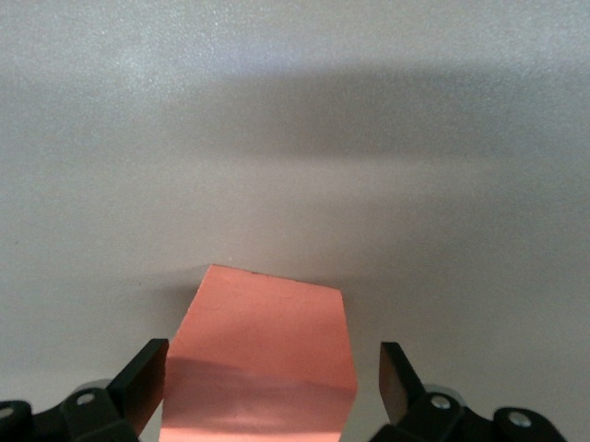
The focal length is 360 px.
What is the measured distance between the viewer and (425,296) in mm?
170

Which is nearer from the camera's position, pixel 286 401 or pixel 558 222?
pixel 286 401

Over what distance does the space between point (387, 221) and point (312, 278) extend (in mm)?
43

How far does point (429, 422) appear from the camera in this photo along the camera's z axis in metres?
0.10

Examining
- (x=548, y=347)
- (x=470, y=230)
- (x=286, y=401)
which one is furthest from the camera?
(x=548, y=347)

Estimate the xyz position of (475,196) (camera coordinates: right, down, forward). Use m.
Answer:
(0.075, -0.012, 0.151)

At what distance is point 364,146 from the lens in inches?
5.65

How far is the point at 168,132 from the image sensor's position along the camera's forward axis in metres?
0.14

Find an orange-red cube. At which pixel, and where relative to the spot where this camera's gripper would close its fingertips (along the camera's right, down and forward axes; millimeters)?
(262, 354), offset (-1, -19, -46)

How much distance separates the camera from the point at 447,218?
0.15m

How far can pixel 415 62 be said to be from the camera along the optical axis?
0.432 feet

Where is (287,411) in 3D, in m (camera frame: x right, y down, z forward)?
(-0.004, 0.061, 0.116)

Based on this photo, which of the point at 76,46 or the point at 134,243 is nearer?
the point at 76,46

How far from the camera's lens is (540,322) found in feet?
0.58

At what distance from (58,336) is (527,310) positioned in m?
0.23

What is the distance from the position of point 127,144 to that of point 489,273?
16.8cm

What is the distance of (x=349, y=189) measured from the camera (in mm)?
150

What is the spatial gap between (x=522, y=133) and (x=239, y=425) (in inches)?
5.99
